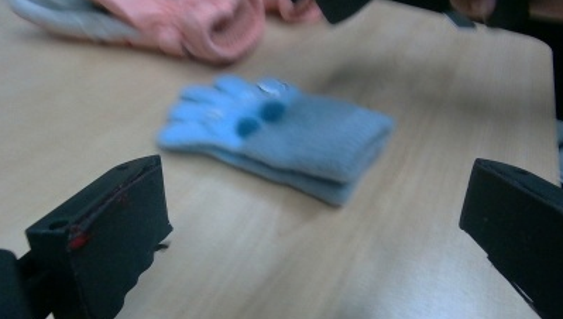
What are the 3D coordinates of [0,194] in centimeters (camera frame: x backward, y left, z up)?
(-17.2, 15.7, -1.9)

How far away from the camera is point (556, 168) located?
20.1 centimetres

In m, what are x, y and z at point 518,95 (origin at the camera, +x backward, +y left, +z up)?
(-0.269, -0.212, 0.057)

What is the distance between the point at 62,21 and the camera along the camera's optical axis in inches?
11.25

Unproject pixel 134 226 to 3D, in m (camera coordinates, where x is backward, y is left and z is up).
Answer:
(-0.073, 0.035, -0.016)

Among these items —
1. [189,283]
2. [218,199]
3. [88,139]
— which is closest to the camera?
[189,283]

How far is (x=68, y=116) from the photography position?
0.743 feet

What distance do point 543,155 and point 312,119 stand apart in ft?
0.541

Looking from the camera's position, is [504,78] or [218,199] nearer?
[218,199]

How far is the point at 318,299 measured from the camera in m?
0.134

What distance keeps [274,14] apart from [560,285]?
15.20 inches

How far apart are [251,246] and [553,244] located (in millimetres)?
117

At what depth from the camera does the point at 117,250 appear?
0.067 m

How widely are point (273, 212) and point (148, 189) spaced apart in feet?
0.315

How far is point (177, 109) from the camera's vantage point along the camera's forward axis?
0.706 ft

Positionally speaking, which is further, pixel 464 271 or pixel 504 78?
pixel 504 78

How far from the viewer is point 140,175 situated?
3.00 inches

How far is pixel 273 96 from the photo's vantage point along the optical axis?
0.730ft

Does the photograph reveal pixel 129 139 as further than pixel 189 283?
Yes

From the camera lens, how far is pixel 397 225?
0.164 m

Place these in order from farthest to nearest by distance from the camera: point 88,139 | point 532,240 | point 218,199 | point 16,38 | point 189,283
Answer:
point 16,38, point 88,139, point 218,199, point 189,283, point 532,240

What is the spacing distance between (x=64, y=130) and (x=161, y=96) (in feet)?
0.235

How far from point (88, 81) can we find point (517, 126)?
0.354 metres
